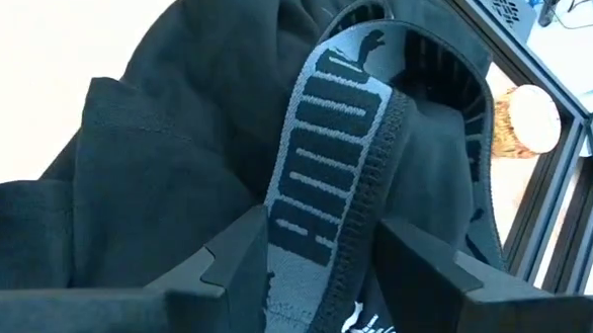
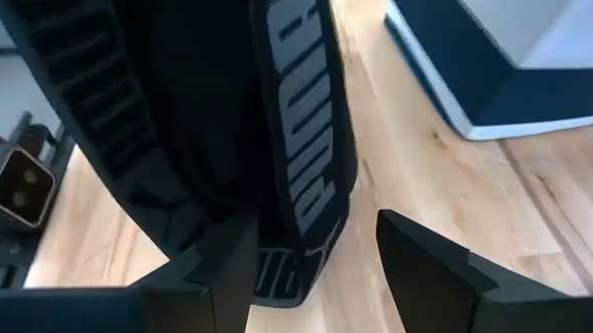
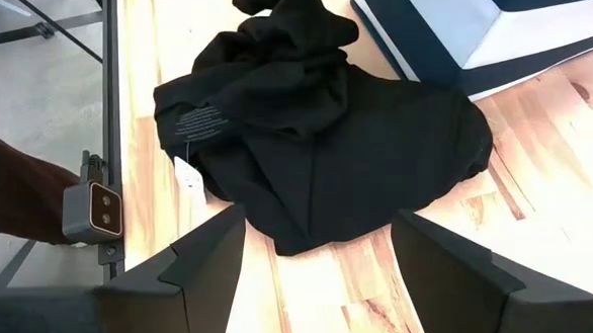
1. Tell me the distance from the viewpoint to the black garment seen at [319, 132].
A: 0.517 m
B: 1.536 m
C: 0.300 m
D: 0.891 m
C: 0.300 m
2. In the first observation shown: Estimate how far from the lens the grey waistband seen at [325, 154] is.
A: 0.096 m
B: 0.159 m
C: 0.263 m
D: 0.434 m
A: 0.096 m
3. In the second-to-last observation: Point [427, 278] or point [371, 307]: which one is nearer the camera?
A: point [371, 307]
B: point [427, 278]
B: point [427, 278]
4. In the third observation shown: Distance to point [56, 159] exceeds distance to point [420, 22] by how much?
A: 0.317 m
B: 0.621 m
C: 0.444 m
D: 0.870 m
D: 0.870 m
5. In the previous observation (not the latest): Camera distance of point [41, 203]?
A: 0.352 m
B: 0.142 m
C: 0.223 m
C: 0.223 m
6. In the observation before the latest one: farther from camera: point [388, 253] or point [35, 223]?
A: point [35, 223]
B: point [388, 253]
A: point [35, 223]
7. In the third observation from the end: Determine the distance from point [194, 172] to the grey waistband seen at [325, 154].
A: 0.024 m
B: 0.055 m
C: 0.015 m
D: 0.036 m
B: 0.055 m
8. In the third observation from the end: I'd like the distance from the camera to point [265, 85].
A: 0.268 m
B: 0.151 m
B: 0.151 m
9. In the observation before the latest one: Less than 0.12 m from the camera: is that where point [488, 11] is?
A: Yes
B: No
B: No
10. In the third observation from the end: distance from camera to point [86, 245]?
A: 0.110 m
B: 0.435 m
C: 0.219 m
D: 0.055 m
A: 0.110 m
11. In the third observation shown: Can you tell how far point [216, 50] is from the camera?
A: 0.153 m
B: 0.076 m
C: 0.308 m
C: 0.308 m
